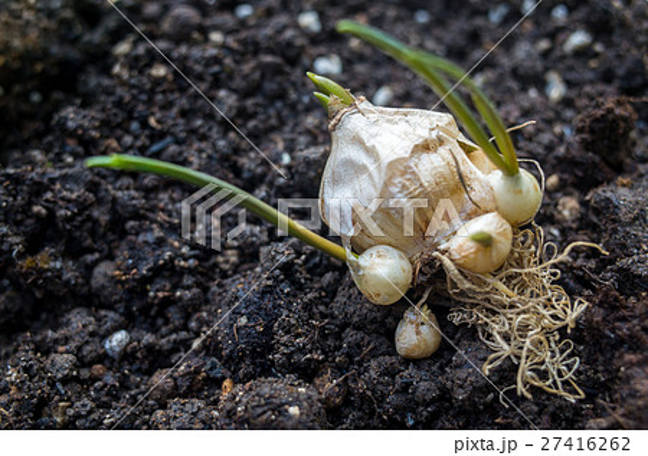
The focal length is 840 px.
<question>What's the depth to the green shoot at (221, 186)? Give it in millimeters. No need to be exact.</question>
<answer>152 millimeters</answer>
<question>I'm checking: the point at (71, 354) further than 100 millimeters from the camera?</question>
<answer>yes</answer>
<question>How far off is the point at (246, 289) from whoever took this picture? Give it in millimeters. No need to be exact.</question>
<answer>173 millimeters</answer>
